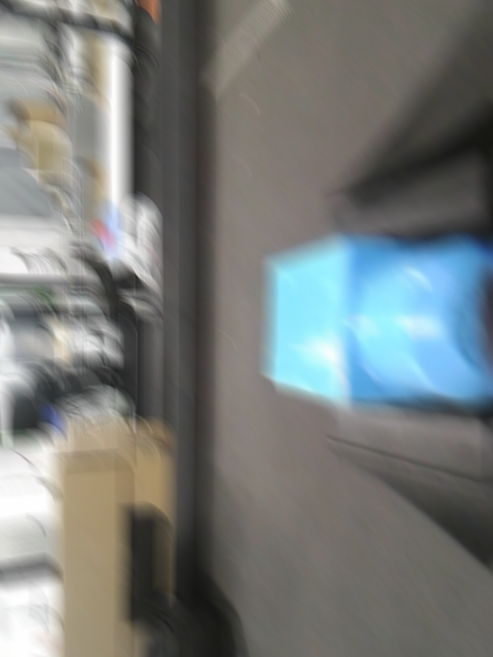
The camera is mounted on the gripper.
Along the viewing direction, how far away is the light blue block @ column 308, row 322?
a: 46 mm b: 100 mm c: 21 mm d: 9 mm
b: 100 mm
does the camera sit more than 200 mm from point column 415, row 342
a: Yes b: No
b: No
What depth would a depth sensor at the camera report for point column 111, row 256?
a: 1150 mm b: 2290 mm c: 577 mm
b: 2290 mm
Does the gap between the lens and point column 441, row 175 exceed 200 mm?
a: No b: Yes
a: No
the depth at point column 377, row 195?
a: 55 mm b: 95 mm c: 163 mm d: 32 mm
b: 95 mm
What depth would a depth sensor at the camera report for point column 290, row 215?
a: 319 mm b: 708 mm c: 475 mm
b: 708 mm
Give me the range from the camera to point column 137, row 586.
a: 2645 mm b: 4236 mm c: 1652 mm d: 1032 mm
d: 1032 mm
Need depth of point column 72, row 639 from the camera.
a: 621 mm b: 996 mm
b: 996 mm
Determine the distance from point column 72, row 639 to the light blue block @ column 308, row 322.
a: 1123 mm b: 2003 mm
a: 1123 mm
